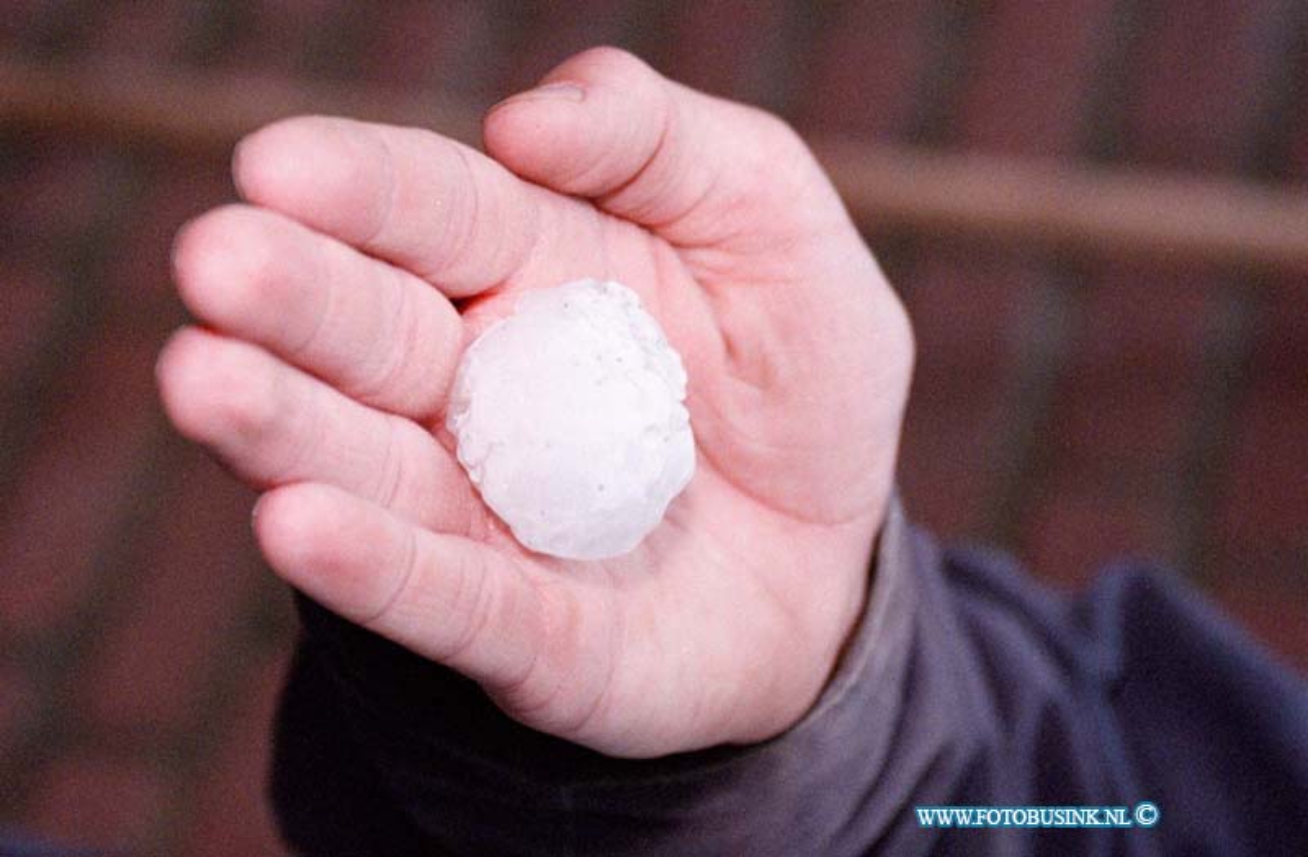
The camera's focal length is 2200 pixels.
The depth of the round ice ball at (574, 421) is 14.6 inches.
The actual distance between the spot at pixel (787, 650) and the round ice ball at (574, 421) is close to 2.2 inches.
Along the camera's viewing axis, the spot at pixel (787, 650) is 15.1 inches out.
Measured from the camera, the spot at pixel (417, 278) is 13.9 inches away.
